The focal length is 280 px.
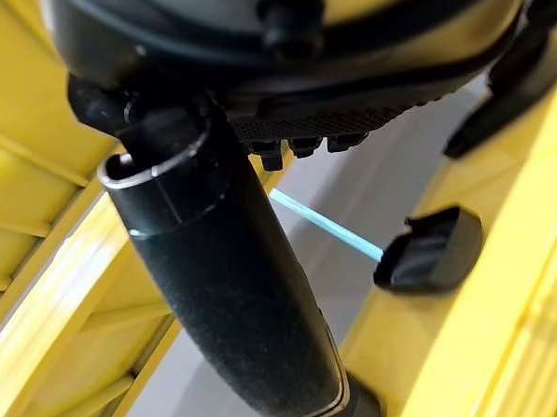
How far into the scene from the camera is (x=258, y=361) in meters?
0.073

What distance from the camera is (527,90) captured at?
45.0 cm

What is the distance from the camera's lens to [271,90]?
0.189 ft

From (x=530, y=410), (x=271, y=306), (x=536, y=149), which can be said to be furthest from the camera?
(x=536, y=149)

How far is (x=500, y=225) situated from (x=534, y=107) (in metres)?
0.224

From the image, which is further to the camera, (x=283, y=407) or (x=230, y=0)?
(x=283, y=407)

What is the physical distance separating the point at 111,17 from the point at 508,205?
0.460 m

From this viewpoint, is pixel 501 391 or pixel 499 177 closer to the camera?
pixel 501 391

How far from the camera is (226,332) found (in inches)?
2.68

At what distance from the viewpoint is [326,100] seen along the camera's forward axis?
0.203ft

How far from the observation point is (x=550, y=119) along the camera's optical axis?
0.386 metres

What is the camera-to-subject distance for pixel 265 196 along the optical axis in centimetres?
7.0

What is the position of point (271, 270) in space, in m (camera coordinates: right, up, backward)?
(-0.002, -0.015, -0.068)

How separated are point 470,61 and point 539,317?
0.300 meters

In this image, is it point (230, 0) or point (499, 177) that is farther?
point (499, 177)

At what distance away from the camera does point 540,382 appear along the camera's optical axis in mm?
241

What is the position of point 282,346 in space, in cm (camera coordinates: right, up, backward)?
(0.1, -3.6, -7.3)

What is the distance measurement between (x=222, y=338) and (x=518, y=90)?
58.9 cm

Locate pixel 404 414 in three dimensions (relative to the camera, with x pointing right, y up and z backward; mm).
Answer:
(149, -244, -336)

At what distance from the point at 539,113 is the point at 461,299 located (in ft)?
0.987

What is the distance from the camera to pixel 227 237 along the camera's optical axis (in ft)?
0.202

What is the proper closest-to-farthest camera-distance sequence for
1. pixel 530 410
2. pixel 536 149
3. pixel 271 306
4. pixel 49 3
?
pixel 49 3, pixel 271 306, pixel 530 410, pixel 536 149
